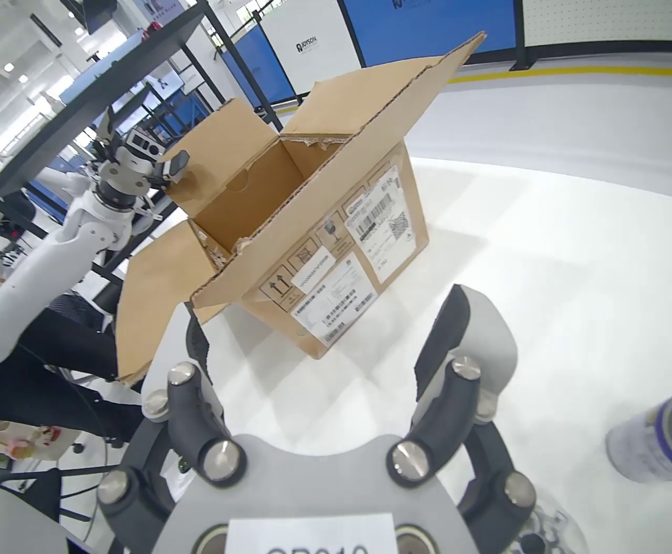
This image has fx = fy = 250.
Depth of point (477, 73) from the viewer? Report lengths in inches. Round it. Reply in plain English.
Looks like 74 in.
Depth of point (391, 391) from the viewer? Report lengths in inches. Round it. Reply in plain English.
Looks like 11 in.
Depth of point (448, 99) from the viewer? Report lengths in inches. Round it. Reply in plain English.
Looks like 73 in.
